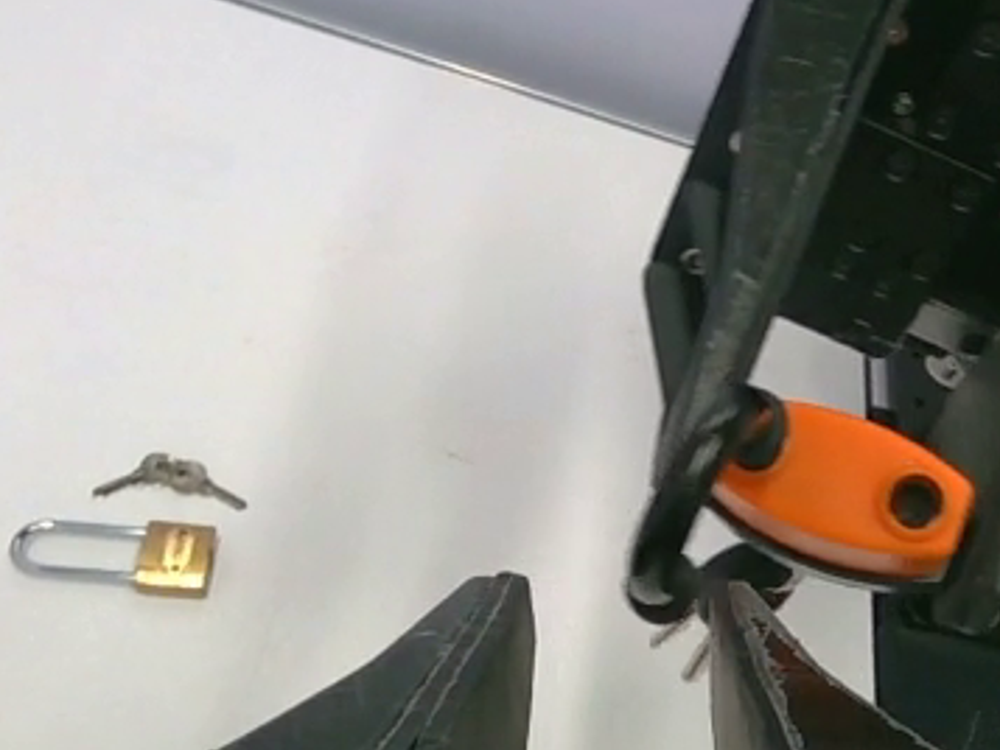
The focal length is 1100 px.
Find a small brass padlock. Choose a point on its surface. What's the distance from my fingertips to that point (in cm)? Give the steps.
Where the fingertips would meet: pixel (617, 595), depth ≈ 15.0 cm
Small brass padlock: pixel (175, 561), depth ≈ 43.1 cm
Forward = object depth − fingertip depth = 43.1 − 15.0 = 28.1 cm
Right of the fingertips ≈ -18.3 cm
Down from the fingertips ≈ 1.8 cm
Total distance = √(forward² + right² + down²) = √(28.1² + (-18.3)² + 1.8²) = 33.6 cm
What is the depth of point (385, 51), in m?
0.687
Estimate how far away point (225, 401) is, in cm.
49.6
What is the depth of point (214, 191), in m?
0.573
